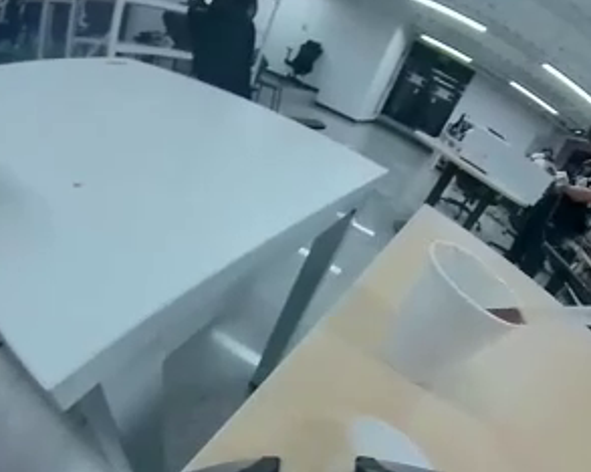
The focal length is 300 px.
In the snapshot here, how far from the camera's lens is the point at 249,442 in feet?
0.336

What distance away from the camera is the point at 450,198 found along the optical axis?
379.3cm

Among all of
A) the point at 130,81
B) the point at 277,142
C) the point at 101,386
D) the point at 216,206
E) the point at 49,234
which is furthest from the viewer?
the point at 130,81

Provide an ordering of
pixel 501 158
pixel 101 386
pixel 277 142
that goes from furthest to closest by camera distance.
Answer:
pixel 501 158 > pixel 277 142 > pixel 101 386

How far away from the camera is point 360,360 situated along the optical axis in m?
0.160

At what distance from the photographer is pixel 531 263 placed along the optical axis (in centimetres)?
204.4

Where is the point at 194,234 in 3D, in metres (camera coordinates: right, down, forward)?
(-0.068, -0.002, 0.204)

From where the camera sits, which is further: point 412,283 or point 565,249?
point 565,249

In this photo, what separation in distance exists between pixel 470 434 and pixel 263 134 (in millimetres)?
458

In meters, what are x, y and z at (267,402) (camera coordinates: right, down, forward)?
(-0.013, 0.073, 0.121)

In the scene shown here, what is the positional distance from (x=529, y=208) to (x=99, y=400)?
2645mm

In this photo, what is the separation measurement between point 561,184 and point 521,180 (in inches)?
12.30

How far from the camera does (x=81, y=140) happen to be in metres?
0.283

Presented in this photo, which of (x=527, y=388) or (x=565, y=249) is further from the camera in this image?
(x=565, y=249)

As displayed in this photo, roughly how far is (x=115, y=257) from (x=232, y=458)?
0.131 m

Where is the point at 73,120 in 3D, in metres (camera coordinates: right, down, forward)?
(-0.257, -0.148, 0.322)

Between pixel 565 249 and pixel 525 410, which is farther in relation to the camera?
pixel 565 249

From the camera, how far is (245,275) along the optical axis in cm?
22.1

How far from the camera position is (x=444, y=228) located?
1.424ft

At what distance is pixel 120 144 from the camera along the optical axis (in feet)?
0.974

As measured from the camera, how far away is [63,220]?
18.0 cm

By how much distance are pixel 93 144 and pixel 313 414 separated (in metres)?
0.317

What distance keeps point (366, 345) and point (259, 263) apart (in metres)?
0.104
